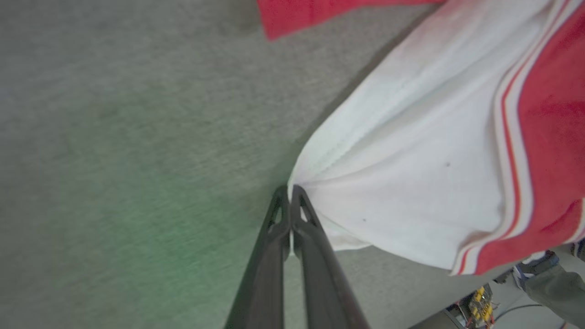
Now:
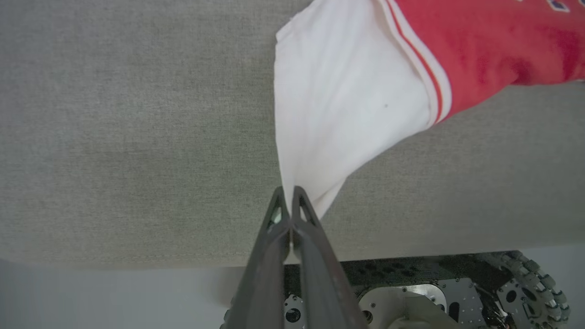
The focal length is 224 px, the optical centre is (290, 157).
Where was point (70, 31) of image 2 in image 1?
out of view
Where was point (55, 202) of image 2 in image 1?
out of view
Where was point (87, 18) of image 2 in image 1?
out of view
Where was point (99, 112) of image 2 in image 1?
out of view
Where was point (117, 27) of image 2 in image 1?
out of view
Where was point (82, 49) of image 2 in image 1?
out of view
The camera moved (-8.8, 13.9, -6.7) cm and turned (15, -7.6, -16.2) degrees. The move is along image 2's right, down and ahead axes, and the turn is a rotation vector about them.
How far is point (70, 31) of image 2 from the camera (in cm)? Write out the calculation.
Match in image 1: out of view, so can't triangulate
Estimated depth ≈ 14.9 cm
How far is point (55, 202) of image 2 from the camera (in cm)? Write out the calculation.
Match in image 1: out of view, so can't triangulate
Estimated depth ≈ 16.0 cm
